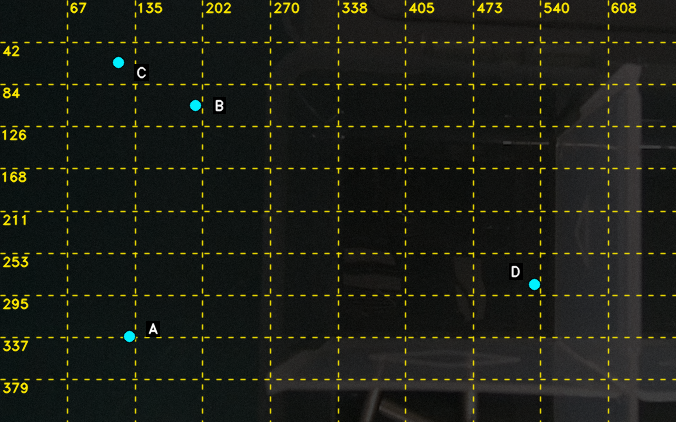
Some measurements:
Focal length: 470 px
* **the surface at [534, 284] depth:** 13 cm.
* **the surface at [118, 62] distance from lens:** 17 cm.
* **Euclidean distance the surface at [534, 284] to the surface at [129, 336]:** 12 cm.
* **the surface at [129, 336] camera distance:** 16 cm.
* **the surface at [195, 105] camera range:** 16 cm.
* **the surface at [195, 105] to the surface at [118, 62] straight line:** 3 cm.
